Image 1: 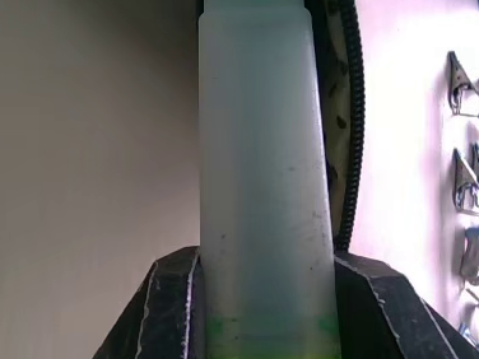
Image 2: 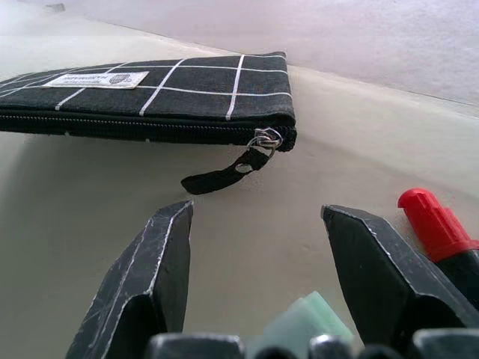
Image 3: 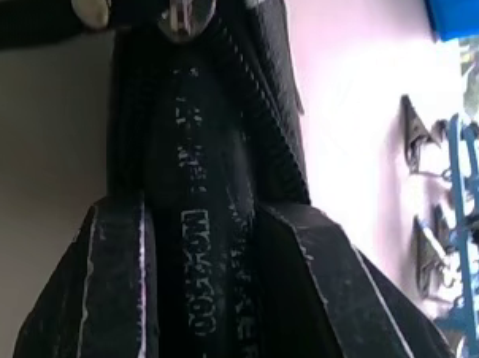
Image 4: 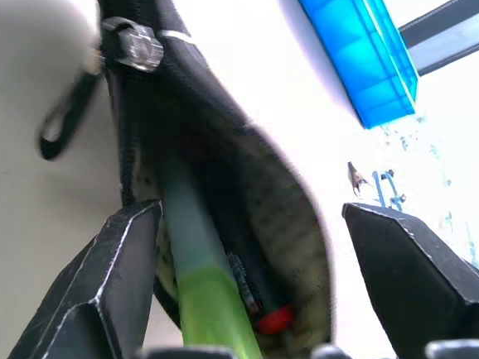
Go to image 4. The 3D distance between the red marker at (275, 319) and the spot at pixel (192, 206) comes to 5.2 cm.
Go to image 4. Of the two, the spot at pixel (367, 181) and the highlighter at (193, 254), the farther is the spot at pixel (367, 181).
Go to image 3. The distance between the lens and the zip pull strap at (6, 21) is 10.2 cm.
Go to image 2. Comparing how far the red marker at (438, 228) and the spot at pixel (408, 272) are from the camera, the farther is the red marker at (438, 228).
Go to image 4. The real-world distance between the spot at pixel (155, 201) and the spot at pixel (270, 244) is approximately 5.0 cm.
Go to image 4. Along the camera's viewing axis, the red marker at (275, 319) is 12.1 cm out.
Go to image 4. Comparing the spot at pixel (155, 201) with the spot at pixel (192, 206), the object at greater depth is the spot at pixel (192, 206).
